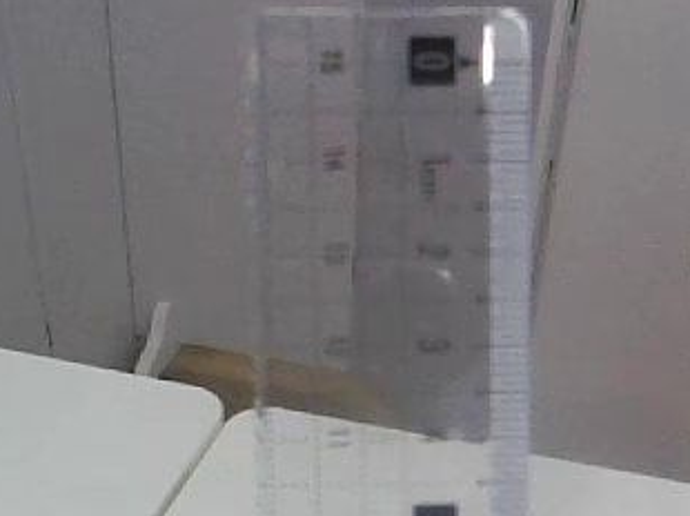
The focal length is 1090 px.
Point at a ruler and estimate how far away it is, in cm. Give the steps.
Pixel: (388, 112)
Edge pixels: (259, 493), (526, 493)
Size in pixels = 526 - 259 = 267 px
Real size ≈ 2.9 cm
Depth = focal length × real size / size in pixels = 1090 × 2.9 / 267 = 11.8 cm
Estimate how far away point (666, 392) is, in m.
1.740
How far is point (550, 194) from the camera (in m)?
1.571
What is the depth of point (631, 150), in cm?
151.5
